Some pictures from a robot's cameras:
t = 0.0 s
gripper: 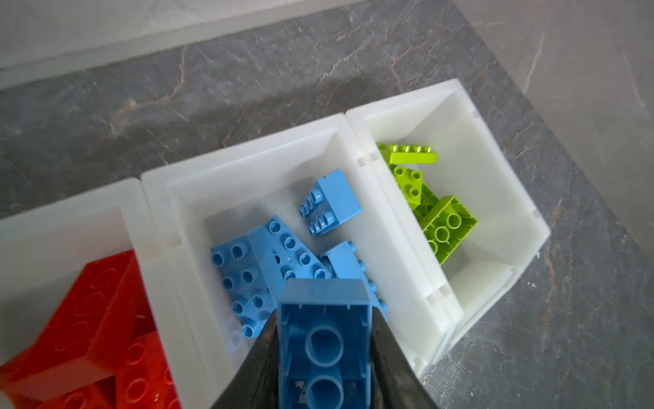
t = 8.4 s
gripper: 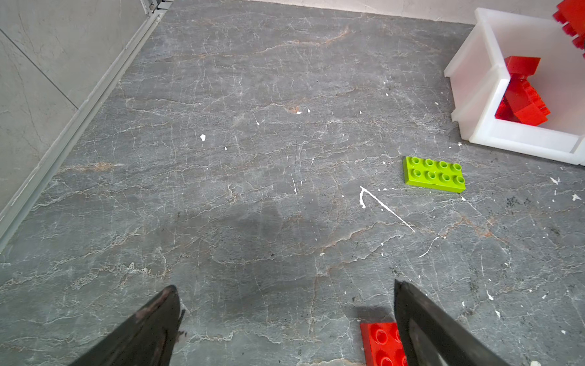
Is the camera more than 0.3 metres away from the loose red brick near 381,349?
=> nope
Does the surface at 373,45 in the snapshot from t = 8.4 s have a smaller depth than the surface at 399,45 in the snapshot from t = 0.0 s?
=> nope
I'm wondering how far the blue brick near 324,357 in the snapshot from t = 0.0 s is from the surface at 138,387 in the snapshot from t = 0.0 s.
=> about 0.117 metres
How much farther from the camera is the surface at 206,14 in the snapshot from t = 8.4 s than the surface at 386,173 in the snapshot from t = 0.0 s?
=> 0.246 metres
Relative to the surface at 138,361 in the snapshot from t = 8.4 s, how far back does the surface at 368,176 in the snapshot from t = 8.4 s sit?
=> about 0.186 metres
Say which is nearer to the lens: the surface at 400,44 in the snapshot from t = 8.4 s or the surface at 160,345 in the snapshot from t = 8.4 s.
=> the surface at 160,345 in the snapshot from t = 8.4 s
